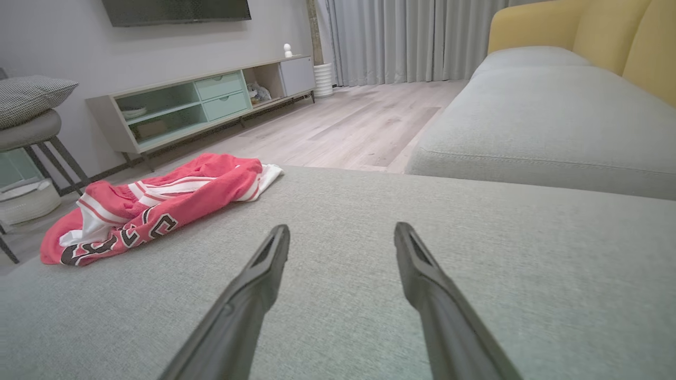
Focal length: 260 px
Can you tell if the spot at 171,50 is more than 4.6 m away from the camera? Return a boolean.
false
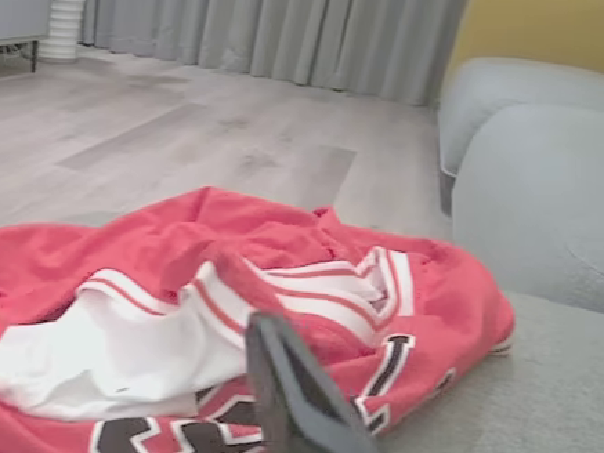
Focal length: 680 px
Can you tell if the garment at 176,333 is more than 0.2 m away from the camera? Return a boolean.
true
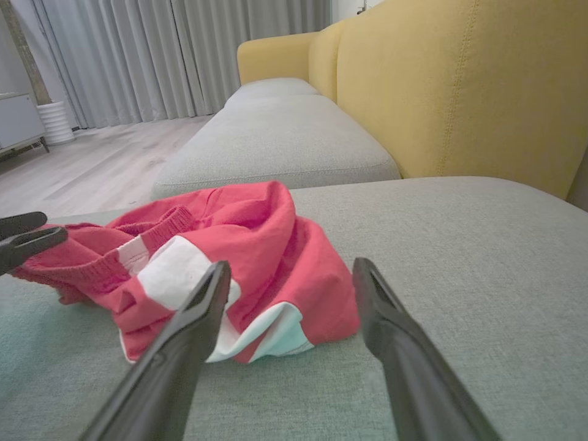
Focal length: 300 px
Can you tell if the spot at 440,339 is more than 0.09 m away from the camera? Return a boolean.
true
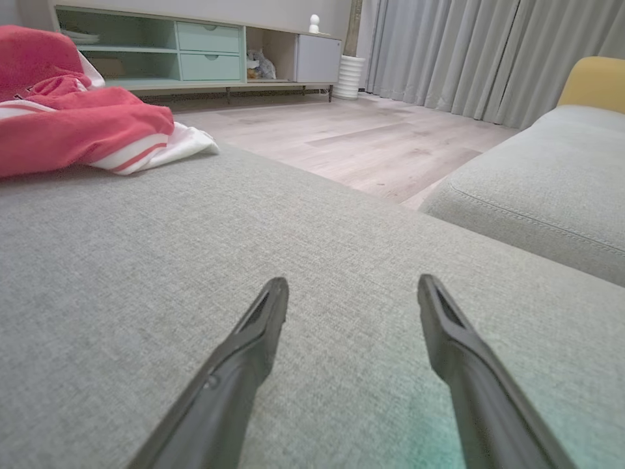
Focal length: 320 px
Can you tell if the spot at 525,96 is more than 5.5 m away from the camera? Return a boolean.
false
